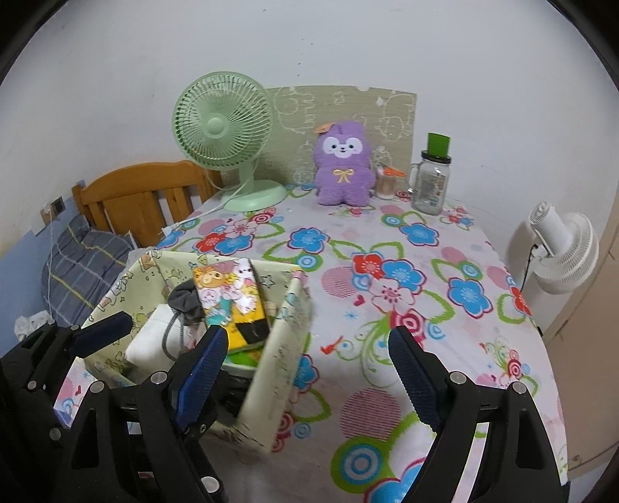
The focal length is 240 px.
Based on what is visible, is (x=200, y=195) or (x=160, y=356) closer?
(x=160, y=356)

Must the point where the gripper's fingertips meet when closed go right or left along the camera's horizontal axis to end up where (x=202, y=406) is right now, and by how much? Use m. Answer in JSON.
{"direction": "left", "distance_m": 0.047}

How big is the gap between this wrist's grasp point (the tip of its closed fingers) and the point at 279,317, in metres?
0.045

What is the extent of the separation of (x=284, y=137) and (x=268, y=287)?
524 mm

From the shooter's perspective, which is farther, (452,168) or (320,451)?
(452,168)

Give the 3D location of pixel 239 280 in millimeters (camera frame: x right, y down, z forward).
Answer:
(-57, 13, 194)

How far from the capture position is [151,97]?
1.705 feet

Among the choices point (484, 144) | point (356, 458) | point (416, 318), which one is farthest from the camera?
point (484, 144)

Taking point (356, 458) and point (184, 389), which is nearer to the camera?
point (184, 389)

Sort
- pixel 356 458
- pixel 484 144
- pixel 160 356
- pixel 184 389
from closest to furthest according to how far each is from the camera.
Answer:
pixel 184 389
pixel 356 458
pixel 160 356
pixel 484 144

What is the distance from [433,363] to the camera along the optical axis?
0.263 feet

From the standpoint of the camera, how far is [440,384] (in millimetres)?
68

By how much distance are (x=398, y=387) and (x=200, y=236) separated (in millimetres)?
447

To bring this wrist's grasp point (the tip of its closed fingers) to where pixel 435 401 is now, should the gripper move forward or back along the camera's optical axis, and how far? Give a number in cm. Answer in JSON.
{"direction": "back", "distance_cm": 6.6}

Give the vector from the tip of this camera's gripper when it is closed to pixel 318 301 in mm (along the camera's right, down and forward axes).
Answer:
(14, 11, 183)

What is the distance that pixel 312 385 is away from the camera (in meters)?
0.221

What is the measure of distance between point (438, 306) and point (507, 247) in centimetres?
66.3

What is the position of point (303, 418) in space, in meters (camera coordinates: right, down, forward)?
(-0.004, 0.145, 0.193)

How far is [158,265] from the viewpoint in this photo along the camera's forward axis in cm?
25.3

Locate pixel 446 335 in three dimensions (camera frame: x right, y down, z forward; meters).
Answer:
(0.174, 0.088, 0.252)

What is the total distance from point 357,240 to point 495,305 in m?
0.269

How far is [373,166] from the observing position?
59.7cm

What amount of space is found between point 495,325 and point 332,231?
1.083 feet

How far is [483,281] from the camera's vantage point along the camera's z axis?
12.65 inches

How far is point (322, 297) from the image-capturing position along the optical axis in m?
0.317

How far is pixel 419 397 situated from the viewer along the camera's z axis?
7.5 centimetres

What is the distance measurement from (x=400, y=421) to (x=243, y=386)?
0.151m
